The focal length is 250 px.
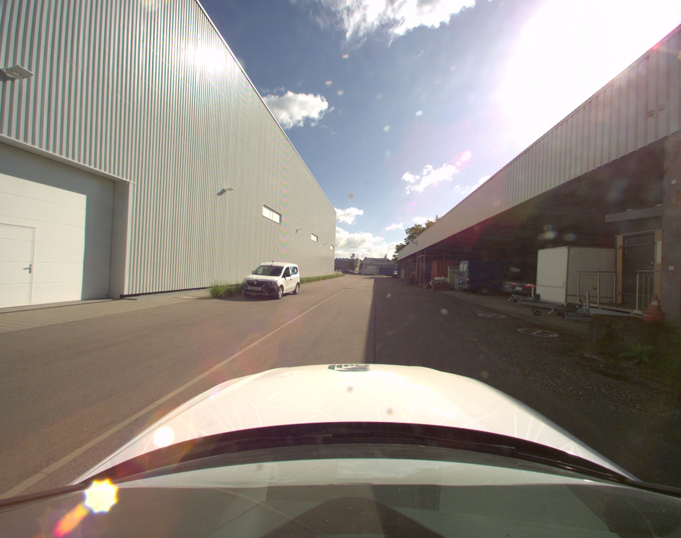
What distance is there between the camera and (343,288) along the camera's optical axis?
22421mm

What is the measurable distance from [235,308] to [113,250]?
526cm

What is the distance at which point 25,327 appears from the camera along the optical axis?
5351 millimetres

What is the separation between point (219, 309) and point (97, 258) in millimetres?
4954

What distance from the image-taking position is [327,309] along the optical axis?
9.92 meters

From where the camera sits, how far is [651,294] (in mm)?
4291

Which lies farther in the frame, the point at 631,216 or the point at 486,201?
the point at 486,201

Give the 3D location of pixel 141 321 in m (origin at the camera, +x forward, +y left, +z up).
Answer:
(6.55, 5.24, -1.38)

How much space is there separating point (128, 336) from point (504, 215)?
1932 cm

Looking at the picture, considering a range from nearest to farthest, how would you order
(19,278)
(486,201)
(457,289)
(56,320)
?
(56,320) → (19,278) → (486,201) → (457,289)

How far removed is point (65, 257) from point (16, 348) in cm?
555

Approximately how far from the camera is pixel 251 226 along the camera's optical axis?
62.8ft

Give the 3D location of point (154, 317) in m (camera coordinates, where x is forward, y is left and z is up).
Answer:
(7.09, 5.29, -1.38)

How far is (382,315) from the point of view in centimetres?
882

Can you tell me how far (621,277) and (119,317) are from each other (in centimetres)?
1401

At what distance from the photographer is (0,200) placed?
6.79 meters

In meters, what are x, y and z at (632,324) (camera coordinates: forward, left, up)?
(4.10, -4.62, -0.90)

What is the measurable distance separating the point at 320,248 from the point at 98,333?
38.0m

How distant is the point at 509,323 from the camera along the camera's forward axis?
7502mm

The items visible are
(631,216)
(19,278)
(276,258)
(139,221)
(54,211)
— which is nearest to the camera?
(631,216)

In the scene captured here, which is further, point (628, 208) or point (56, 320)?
point (628, 208)

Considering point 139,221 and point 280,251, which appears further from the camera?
point 280,251

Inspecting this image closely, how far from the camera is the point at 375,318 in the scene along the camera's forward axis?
8.09 meters
